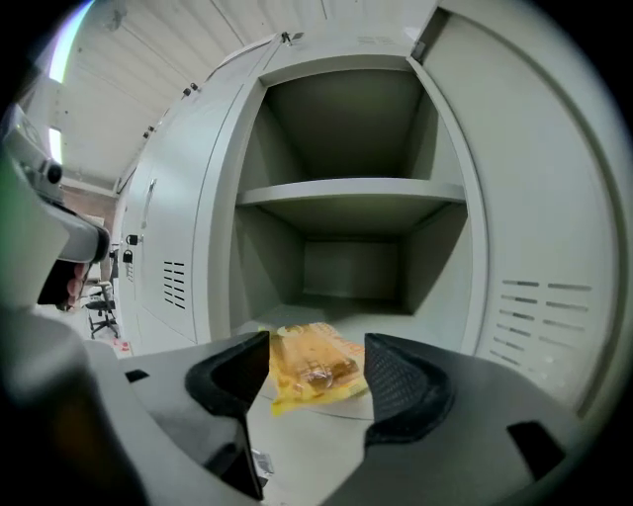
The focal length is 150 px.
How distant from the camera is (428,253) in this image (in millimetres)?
244

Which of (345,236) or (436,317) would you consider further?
(345,236)

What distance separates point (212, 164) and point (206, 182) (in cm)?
2.5

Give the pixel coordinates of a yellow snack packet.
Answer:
(309, 366)

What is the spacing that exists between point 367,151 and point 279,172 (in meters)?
0.27

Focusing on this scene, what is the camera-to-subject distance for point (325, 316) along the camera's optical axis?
305mm

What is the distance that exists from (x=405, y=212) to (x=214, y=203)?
279 mm

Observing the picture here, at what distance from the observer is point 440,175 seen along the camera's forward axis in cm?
18.5

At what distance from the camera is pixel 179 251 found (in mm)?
151

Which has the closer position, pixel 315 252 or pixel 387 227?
pixel 387 227

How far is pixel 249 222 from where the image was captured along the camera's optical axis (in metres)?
0.23

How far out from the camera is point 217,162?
0.14m

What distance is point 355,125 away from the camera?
277 millimetres

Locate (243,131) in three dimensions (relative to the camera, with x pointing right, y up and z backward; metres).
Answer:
(-0.098, 0.167, -0.155)

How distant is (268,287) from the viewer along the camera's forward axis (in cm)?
30.4

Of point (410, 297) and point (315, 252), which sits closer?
point (410, 297)

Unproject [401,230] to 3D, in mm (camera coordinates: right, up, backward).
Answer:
(218, 64, -355)

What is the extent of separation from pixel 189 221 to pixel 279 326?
0.21 meters
